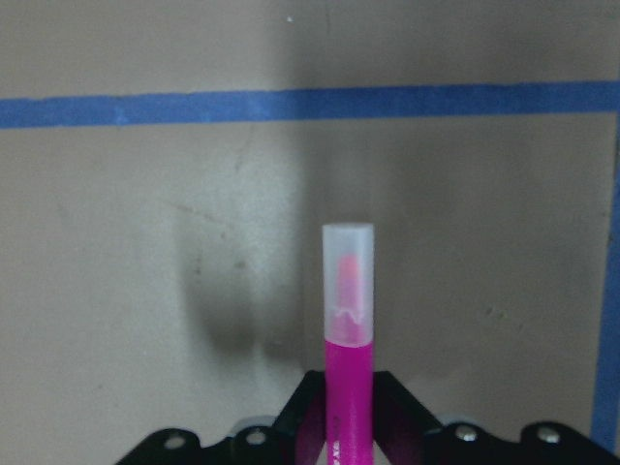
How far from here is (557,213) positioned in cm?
15.3

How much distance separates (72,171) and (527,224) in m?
0.16

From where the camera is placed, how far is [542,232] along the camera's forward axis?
0.15 m

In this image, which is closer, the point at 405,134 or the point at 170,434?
the point at 170,434

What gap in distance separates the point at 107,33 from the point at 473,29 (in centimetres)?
12.0

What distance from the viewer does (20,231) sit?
16.0cm

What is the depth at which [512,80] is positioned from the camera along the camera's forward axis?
147 millimetres

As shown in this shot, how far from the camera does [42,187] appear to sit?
0.16m

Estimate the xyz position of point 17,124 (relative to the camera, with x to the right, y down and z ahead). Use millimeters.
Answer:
(-102, -38, 155)

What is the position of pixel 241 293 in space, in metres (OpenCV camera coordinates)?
(-0.025, 0.021, 0.161)

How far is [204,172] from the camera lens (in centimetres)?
15.5

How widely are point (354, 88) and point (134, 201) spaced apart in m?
0.09

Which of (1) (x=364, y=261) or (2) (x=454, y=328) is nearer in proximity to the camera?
(1) (x=364, y=261)

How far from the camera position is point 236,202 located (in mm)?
156

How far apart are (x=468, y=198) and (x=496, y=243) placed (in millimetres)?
19

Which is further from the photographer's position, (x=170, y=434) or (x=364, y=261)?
(x=364, y=261)

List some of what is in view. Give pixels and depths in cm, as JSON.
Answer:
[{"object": "pen", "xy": [349, 350], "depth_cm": 13.6}]

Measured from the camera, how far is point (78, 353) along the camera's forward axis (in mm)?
166
